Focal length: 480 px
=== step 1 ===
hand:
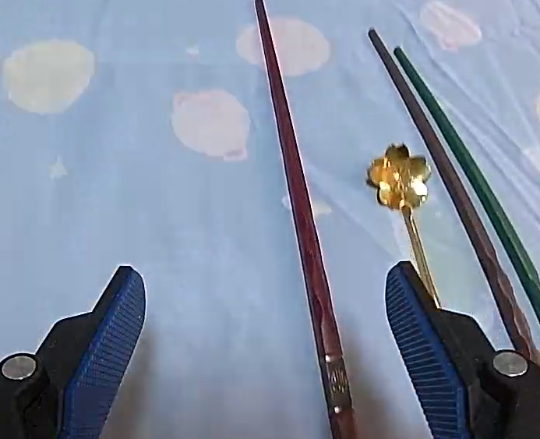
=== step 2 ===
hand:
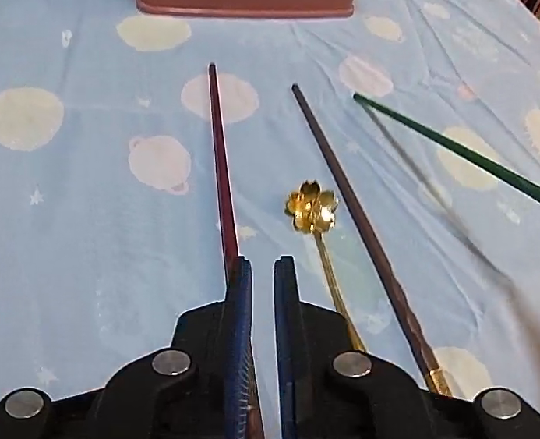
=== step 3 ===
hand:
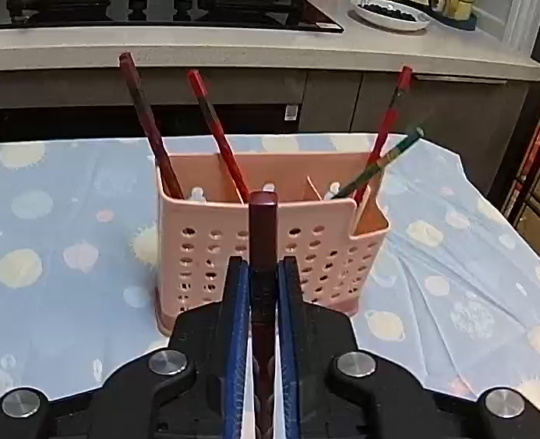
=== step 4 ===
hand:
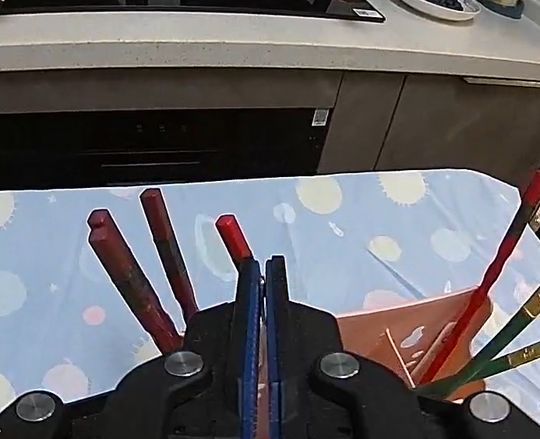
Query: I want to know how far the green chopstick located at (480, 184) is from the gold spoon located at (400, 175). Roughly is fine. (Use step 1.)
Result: Close to 41 mm.
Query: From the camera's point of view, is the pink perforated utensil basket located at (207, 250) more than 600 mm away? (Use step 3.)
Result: no
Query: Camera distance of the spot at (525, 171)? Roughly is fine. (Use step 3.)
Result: I'd say 1240 mm.
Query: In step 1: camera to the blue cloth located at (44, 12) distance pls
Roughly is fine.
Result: Depth: 237 mm.
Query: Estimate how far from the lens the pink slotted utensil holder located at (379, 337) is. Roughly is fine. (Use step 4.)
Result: Looks like 271 mm.
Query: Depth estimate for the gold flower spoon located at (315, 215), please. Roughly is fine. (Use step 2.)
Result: 250 mm from the camera.
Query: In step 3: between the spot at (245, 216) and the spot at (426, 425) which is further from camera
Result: Looks like the spot at (245, 216).
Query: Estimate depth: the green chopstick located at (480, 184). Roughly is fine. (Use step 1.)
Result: Roughly 202 mm from the viewpoint.
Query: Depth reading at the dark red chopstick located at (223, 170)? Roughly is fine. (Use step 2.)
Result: 261 mm, roughly.
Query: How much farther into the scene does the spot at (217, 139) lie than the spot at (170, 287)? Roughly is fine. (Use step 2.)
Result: About 54 mm.
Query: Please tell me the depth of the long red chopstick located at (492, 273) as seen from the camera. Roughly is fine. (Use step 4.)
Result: 262 mm or so.
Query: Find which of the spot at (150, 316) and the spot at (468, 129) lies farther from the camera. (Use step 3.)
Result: It's the spot at (468, 129).
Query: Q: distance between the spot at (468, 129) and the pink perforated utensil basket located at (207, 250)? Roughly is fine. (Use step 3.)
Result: About 958 mm apart.
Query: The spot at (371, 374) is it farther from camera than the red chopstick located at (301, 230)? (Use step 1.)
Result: no
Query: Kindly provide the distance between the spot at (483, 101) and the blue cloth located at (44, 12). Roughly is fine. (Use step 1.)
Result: Roughly 253 mm.
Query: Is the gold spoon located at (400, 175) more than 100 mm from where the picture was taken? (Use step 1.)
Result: yes
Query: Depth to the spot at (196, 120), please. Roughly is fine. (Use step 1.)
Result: 208 mm, roughly.
